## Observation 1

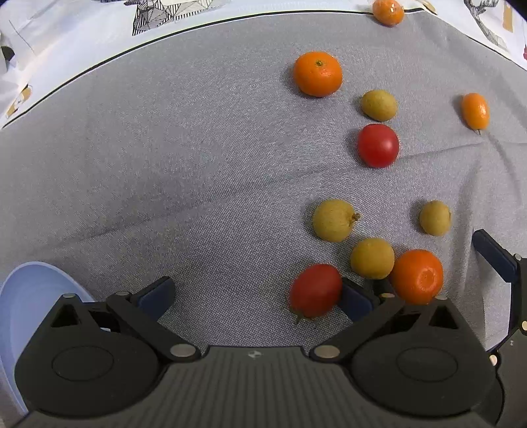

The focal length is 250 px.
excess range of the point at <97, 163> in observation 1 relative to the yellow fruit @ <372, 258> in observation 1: 1.4 inches
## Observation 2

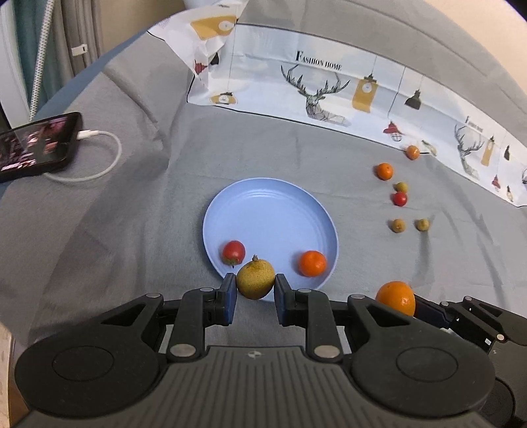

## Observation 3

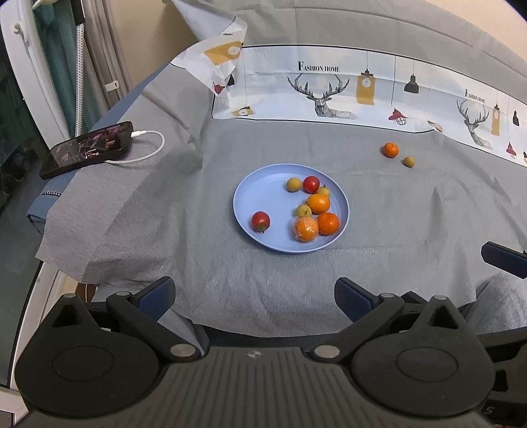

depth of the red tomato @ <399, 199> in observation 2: 17.9 inches
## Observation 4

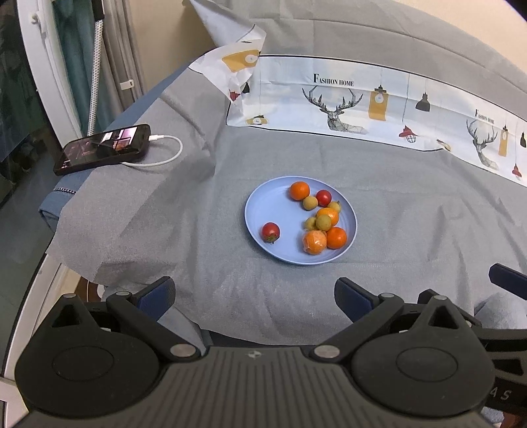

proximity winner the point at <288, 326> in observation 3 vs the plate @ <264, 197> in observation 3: the point at <288, 326> in observation 3
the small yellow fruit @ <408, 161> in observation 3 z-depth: 19.5 inches
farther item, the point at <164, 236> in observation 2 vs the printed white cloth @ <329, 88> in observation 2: the printed white cloth @ <329, 88> in observation 2
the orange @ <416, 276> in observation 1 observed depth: 4.9 inches
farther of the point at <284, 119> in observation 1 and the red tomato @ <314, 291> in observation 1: the point at <284, 119> in observation 1
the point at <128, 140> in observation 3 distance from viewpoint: 11.7 inches
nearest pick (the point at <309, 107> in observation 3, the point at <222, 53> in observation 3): the point at <222, 53> in observation 3
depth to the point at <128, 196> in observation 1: 6.3 inches
